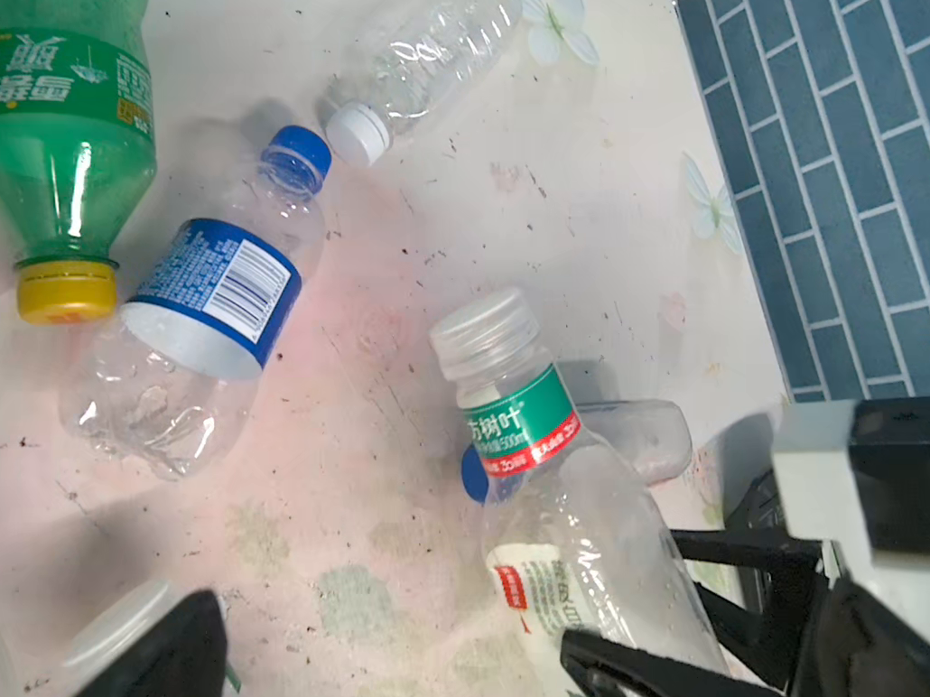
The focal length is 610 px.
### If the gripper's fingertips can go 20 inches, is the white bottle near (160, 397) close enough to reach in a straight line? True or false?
true

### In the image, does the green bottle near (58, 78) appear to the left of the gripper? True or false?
true

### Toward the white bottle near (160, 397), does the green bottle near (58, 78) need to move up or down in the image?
down

